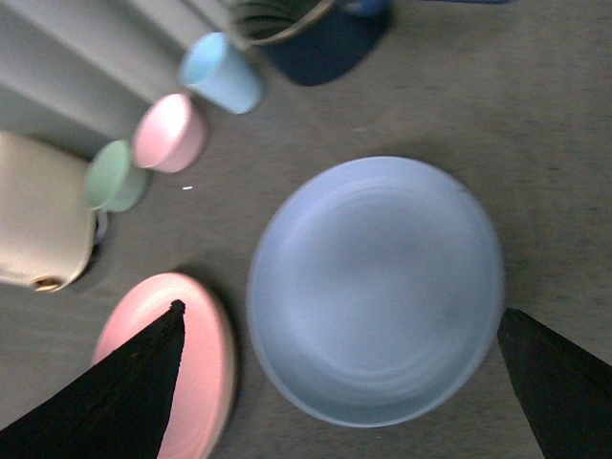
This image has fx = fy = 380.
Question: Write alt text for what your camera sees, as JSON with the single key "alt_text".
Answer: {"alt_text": "View between two black gripper fingers of plates and small cups in pastel colours on a dark grey surface."}

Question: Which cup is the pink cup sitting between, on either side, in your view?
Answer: The pink cup is between the green cup and the light blue cup.

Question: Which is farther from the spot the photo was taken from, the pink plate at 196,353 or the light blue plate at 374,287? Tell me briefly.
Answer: The more distant is the pink plate.

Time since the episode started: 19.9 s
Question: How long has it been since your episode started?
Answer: It has been 19.9 s since the episode started.

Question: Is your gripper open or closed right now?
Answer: It's open.

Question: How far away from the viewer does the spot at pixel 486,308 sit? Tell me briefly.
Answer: Looks like 0.268 m.

